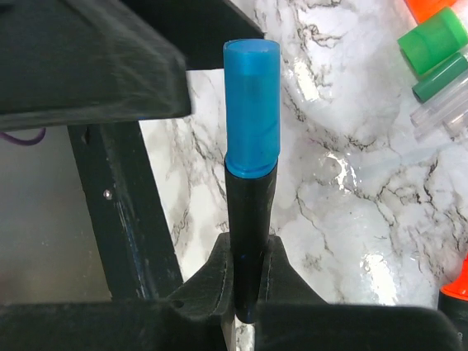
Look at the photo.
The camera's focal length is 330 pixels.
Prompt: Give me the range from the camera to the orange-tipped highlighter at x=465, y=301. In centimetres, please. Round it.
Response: approx. 18 centimetres

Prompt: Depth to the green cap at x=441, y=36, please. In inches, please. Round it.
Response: approx. 7 inches

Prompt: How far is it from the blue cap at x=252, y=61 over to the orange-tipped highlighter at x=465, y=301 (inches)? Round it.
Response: approx. 7 inches

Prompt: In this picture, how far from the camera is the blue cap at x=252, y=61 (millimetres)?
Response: approx. 77 millimetres

